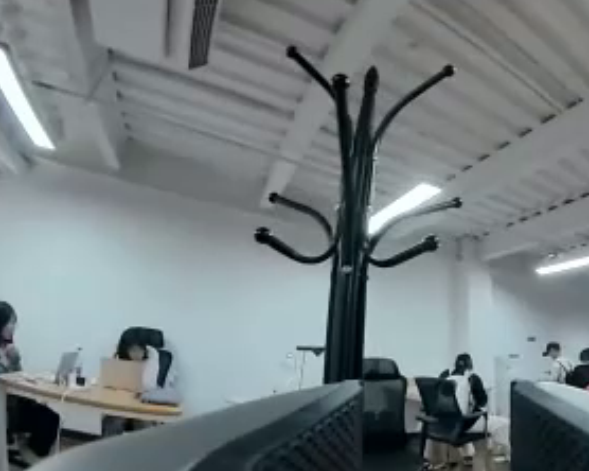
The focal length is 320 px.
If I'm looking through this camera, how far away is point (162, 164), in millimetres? About 3651 millimetres.
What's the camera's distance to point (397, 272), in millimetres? Close to 4041 millimetres.
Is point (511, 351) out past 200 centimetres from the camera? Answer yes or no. Yes
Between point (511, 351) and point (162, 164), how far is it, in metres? 5.288 metres
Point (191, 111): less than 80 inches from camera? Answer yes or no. No
